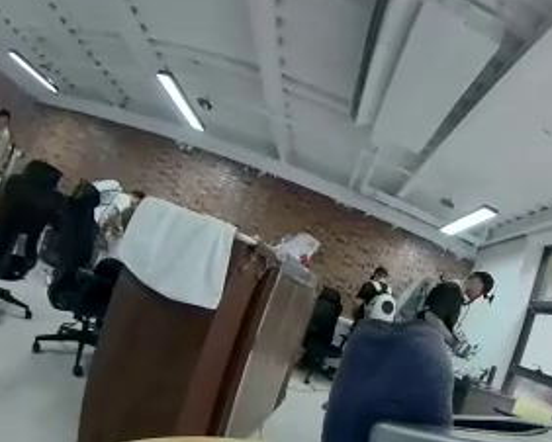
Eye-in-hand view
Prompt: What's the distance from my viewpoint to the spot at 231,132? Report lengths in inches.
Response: Around 196.8 inches

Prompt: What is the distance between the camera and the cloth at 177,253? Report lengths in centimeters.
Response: Around 85.4 centimeters

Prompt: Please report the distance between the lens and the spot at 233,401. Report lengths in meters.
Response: Around 0.999 meters

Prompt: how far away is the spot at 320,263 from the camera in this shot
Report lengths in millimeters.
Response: Around 4324 millimeters

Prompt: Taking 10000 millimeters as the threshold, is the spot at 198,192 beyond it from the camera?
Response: No

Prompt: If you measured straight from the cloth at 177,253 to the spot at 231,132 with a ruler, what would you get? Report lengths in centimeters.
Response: Around 441.8 centimeters

